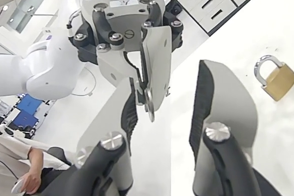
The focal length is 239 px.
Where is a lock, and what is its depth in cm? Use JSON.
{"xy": [276, 76], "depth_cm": 31.3}
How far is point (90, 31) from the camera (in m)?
0.20
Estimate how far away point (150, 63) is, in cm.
16.9
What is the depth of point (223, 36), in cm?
58.1
